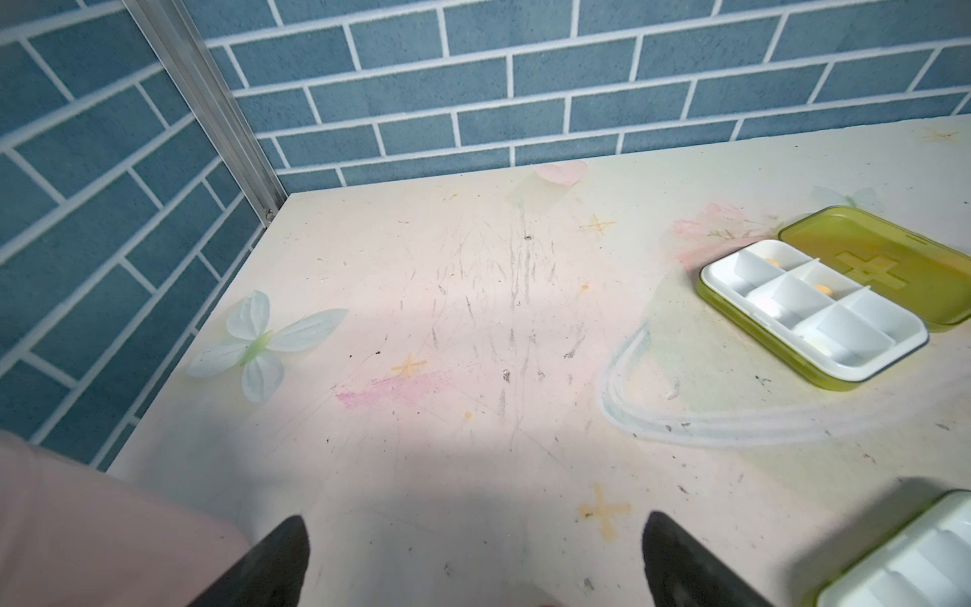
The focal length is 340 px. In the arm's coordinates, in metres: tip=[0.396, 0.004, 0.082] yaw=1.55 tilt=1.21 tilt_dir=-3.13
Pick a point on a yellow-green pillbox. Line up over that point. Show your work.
Yellow-green pillbox: at (808, 310)
Going straight down, the gripper lands at: (492, 569)
Offset right in the picture ≈ 0.194 m
Offset up in the picture ≈ 0.113 m
Picture right, in the arm's axes = (cos(yaw), sin(yaw)) = (cos(1.55), sin(1.55)) = (0.021, 1.000)
Picture up, in the arm's axes = (-sin(yaw), cos(yaw)) = (-1.000, 0.021)
Move = offset right * picture right + offset up * picture up = 0.194 * (0.021, 1.000) + 0.113 * (-1.000, 0.021) = (-0.109, 0.196) m
New position = tip + move = (0.396, 0.004) + (-0.109, 0.196) = (0.287, 0.200) m
Length of the move = sqrt((-0.109)^2 + 0.196^2) = 0.224 m
Lined up before moving (within 0.02 m)? 0.224 >= 0.02, so no
